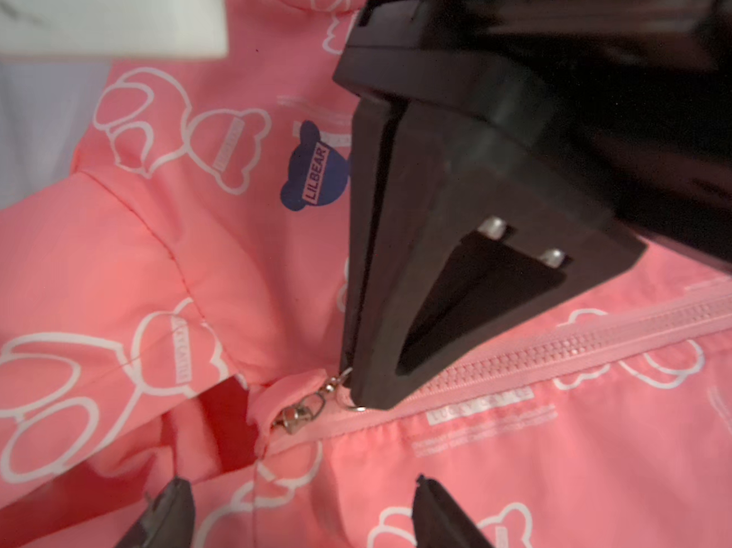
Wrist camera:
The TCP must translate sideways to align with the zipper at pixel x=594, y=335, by 10.7 cm to the right.
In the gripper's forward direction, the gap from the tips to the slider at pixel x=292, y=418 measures 3.2 cm.
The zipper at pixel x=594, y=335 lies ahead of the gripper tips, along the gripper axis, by 5.8 cm.
